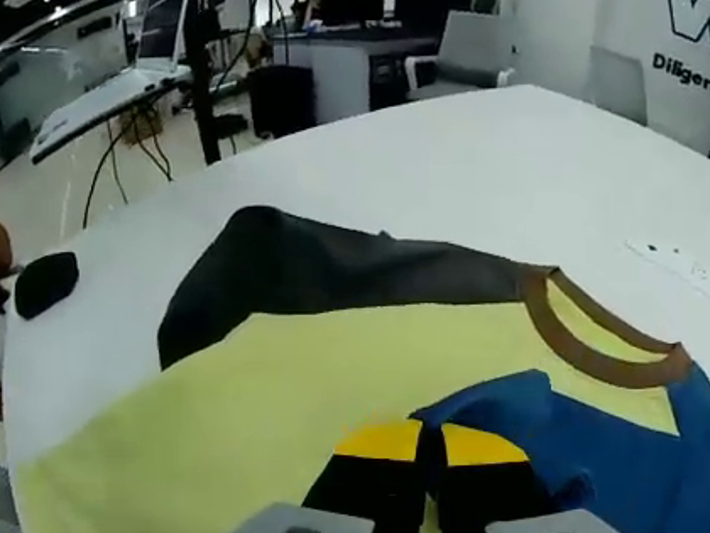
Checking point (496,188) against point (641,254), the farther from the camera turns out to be point (496,188).
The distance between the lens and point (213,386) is 19 cm.
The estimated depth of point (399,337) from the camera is 22 cm.
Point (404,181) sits 38 cm from the camera.
